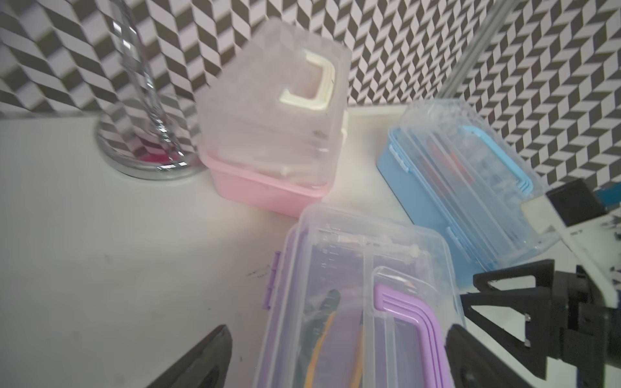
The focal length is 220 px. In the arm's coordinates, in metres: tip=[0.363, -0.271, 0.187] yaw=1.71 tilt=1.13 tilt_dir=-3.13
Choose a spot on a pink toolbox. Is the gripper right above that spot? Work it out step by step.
Pink toolbox: at (268, 181)
Where the gripper would land: (279, 355)
Error right in the picture ≈ -0.039 m
Error up in the picture ≈ 0.155 m
Picture right, in the arm's axes = (cos(yaw), sin(yaw)) = (cos(1.71), sin(1.71)) = (-0.139, 0.990)
Picture up, in the arm's axes = (-sin(yaw), cos(yaw)) = (-0.990, -0.139)
Move = error right · picture right + error up · picture up = -0.039 · (-0.139, 0.990) + 0.155 · (-0.990, -0.139) = (-0.148, -0.060) m
Target = tip + move = (0.363, -0.271) + (-0.148, -0.060) = (0.215, -0.331) m
Distance to move = √((-0.148)² + (-0.060)²) = 0.160 m
Lined up (within 0.02 m)? 0.160 ≥ 0.02, so no
